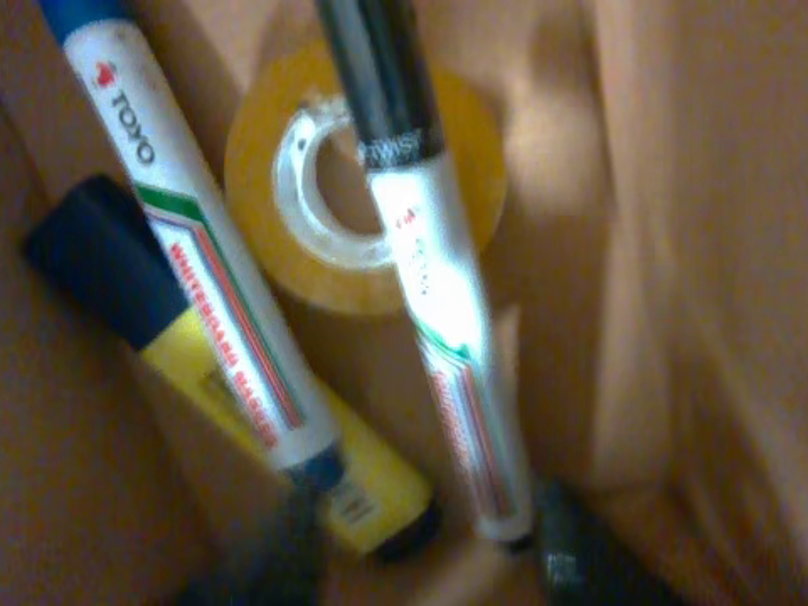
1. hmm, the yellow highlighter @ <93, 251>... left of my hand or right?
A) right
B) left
B) left
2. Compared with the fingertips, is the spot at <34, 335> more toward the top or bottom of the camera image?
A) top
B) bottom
A) top
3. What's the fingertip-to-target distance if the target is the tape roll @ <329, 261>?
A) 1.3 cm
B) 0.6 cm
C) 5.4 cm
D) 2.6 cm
C) 5.4 cm
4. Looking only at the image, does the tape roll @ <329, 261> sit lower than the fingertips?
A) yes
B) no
B) no
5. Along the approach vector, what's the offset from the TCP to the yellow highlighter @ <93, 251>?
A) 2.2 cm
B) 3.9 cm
B) 3.9 cm
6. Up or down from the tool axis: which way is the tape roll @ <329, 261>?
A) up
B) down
A) up
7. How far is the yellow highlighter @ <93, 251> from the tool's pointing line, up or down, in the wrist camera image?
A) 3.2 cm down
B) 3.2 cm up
B) 3.2 cm up
